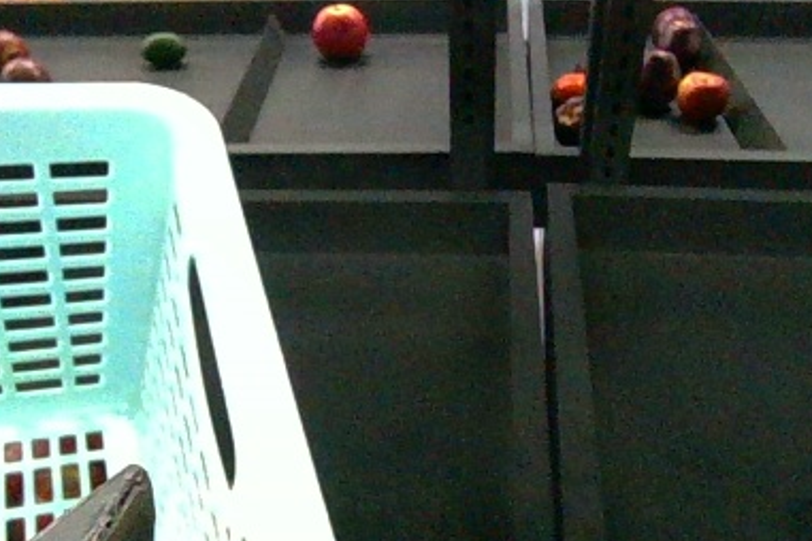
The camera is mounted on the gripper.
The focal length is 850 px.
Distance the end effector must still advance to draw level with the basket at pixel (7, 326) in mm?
271 mm
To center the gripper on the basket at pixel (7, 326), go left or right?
left
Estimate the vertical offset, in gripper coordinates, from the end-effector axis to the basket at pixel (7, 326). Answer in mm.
139 mm down
